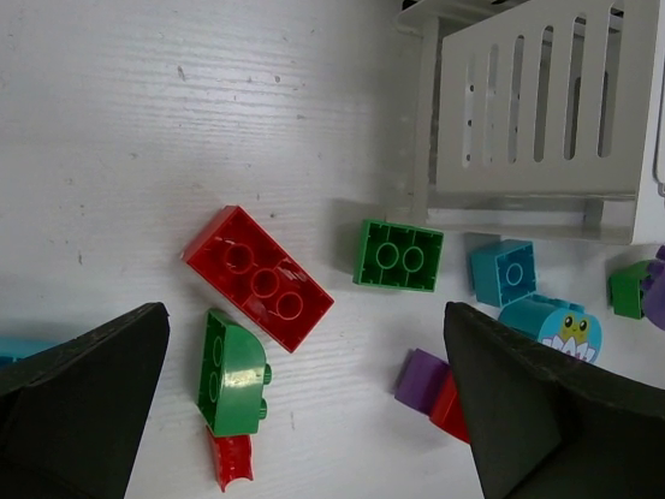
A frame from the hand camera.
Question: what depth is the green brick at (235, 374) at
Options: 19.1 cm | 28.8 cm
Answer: 19.1 cm

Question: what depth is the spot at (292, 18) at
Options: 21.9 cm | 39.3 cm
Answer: 21.9 cm

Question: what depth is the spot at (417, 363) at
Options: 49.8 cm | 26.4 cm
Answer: 26.4 cm

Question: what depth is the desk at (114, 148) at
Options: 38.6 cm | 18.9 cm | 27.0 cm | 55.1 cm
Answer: 18.9 cm

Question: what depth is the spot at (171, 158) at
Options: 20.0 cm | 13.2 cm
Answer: 20.0 cm

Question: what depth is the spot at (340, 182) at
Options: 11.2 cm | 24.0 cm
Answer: 24.0 cm

